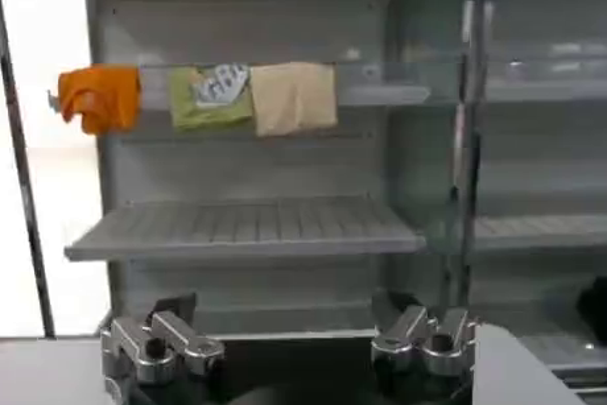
Operator: Report the depth value at the fabric at (293, 96). Use millimetres. Tell me briefly.
Robot: From where the picture was taken, the fabric at (293, 96) is about 1009 millimetres away.
Operator: Before I pick it up, is the fabric at (293, 96) wider than 400 millimetres? Reply YES or NO.
Robot: NO
